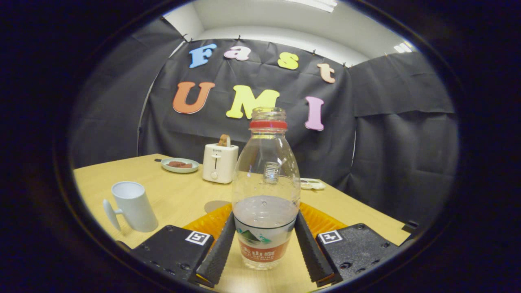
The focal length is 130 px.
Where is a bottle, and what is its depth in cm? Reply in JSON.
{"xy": [266, 176], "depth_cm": 9.8}
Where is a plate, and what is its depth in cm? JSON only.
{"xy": [180, 170], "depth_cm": 48.1}
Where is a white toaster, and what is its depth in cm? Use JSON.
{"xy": [220, 160], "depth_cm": 47.5}
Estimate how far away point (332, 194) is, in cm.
51.4
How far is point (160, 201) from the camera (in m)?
0.237
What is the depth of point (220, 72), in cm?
83.8
